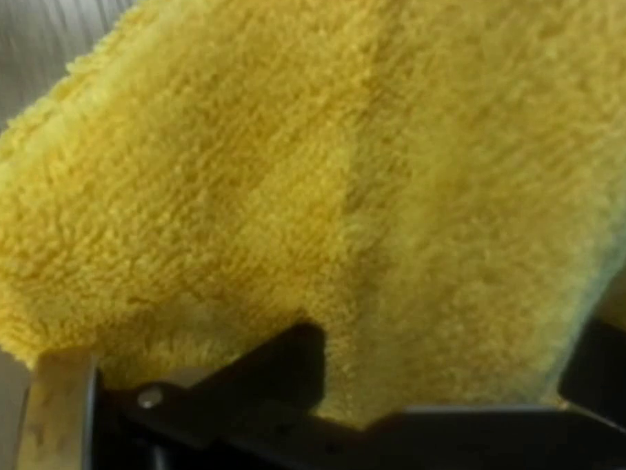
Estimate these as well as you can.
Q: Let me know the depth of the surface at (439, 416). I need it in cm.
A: 8.5 cm
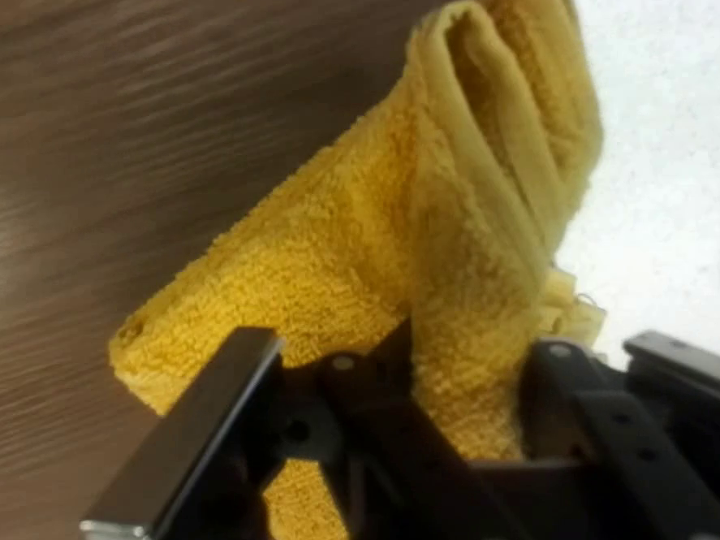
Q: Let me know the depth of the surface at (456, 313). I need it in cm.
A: 13.0 cm
